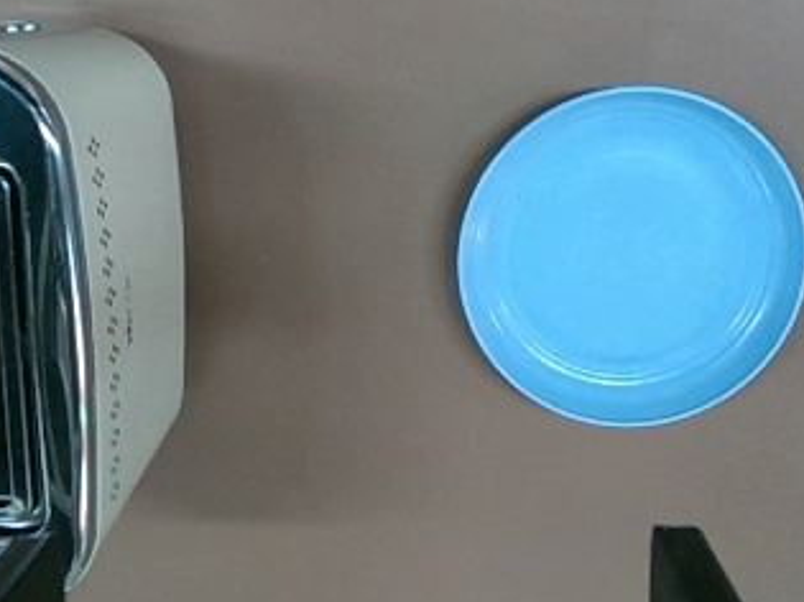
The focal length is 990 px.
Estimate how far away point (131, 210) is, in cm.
46.5
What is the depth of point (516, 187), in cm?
56.3
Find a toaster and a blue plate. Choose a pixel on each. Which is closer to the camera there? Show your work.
Toaster: at (1, 151), depth ≈ 38.3 cm
Blue plate: at (636, 228), depth ≈ 57.1 cm
Comparison: 38.3 < 57.1
Closer: toaster
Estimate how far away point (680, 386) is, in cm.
58.1
